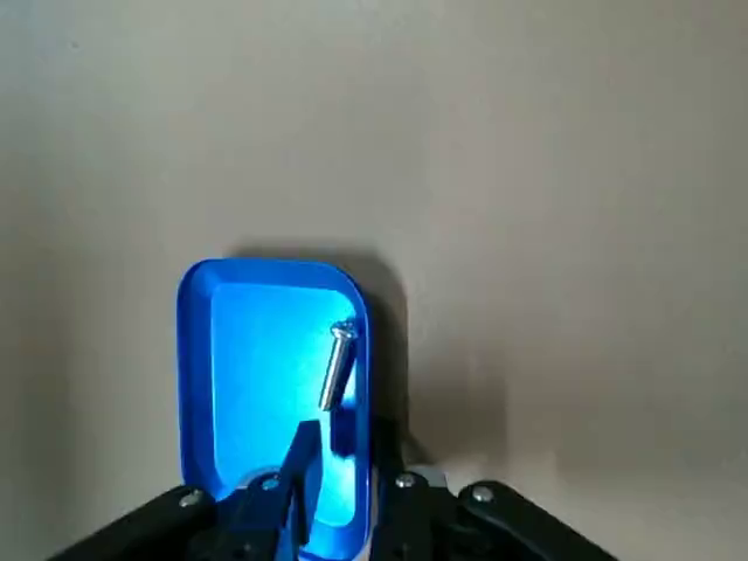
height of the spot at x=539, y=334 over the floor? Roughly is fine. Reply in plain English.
The spot at x=539, y=334 is 0.00m above the floor.

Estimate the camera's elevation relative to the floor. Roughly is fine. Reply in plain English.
The lens's height over the floor is 0.14m.

